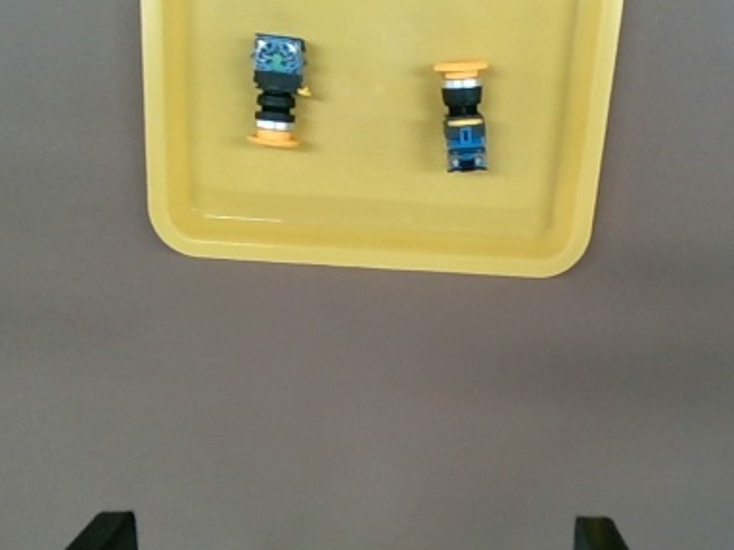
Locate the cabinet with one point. cabinet not visible
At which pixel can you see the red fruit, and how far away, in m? red fruit not found
